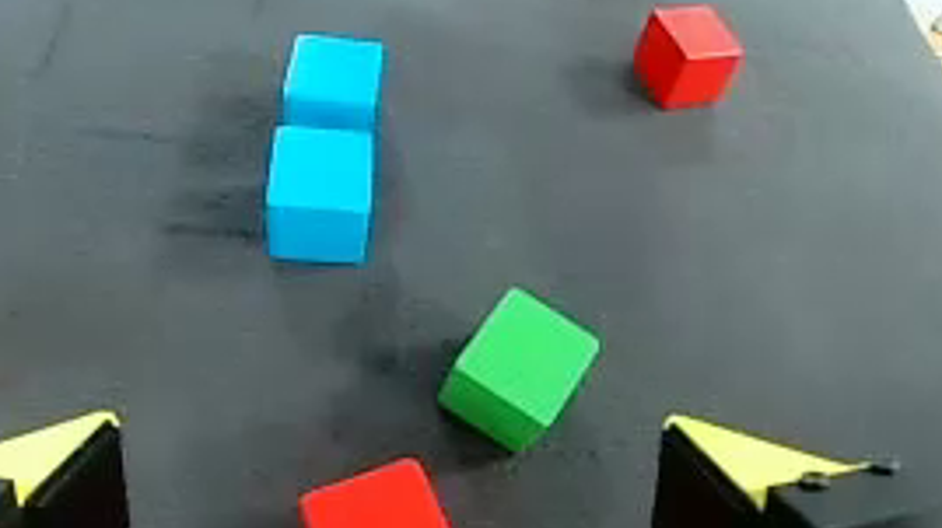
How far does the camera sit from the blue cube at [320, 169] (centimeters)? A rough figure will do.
approx. 22 centimeters
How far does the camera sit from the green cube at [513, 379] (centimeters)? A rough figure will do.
approx. 18 centimeters
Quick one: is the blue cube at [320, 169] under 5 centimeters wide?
yes
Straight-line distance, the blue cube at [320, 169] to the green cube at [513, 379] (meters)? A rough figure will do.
approx. 0.08 meters
